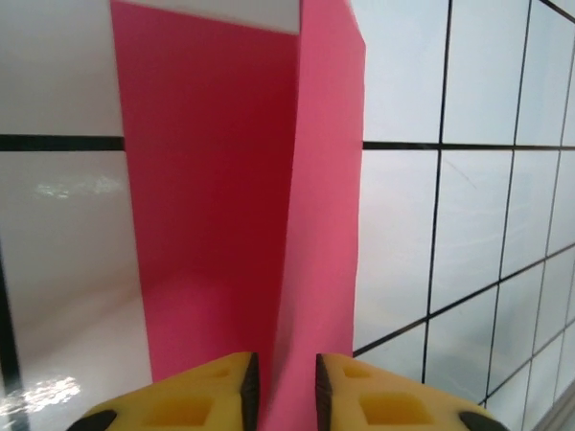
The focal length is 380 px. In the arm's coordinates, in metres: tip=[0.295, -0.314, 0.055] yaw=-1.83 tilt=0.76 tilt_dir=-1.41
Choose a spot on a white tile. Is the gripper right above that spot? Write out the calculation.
White tile: at (60, 203)
Going straight down, the gripper lands at: (198, 315)
Gap right in the picture ≈ -0.038 m
Gap up in the picture ≈ 0.041 m
Picture right, in the arm's axes = (cos(yaw), sin(yaw)) = (cos(-1.83), sin(-1.83)) = (-0.256, -0.967)
Picture up, in the arm's axes = (-sin(yaw), cos(yaw)) = (0.967, -0.256)
Move = gap right * picture right + gap up * picture up = -0.038 * (-0.256, -0.967) + 0.041 * (0.967, -0.256) = (0.049, 0.026) m
Goal = tip + move = (0.295, -0.314) + (0.049, 0.026) = (0.344, -0.288) m
Distance to move = sqrt(0.049^2 + 0.026^2) = 0.055 m
Lined up (within 0.02 m)? 0.055 >= 0.02, so no
